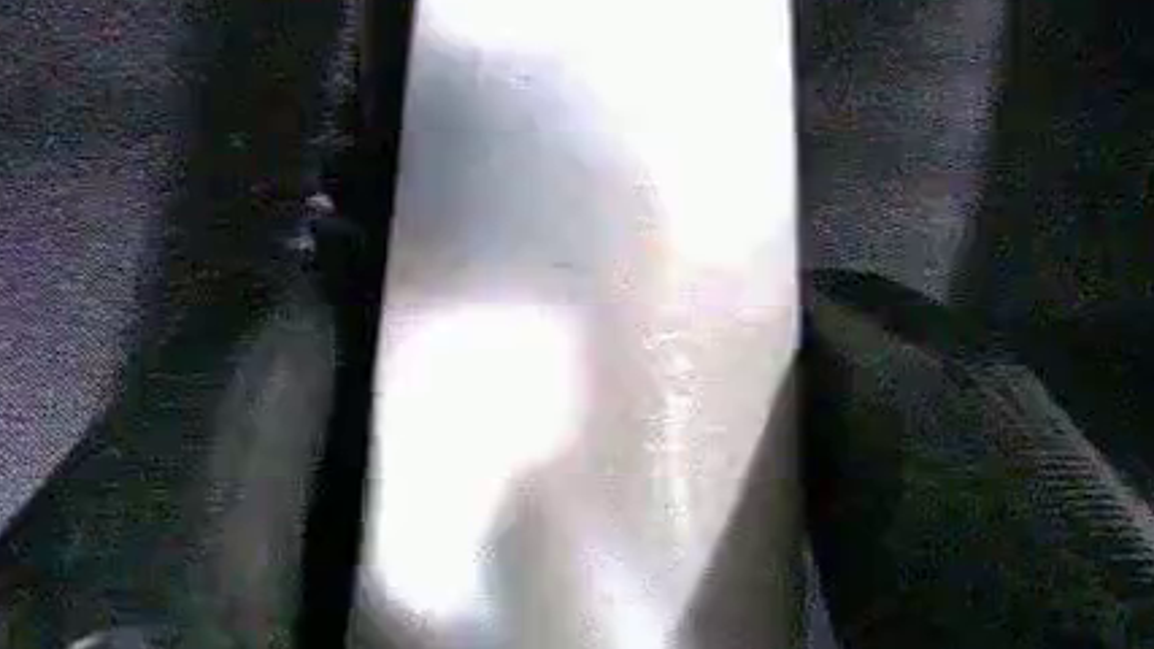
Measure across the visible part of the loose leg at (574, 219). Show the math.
True span ≈ 3.5 cm
Endpoints: (393, 219), (795, 219)
Apparent span = 795 − 393 = 402 px
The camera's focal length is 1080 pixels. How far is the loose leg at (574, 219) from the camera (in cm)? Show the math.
Depth = focal length × true span ÷ apparent span = 1080 × 3.5 ÷ 402 = 9.4 cm
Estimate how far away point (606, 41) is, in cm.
9.4
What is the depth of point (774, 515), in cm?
8.7
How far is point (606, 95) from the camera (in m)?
0.093
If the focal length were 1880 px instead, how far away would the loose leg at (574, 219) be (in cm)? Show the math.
Depth = focal length × true span ÷ apparent span = 1880 × 3.5 ÷ 402 = 16.4 cm
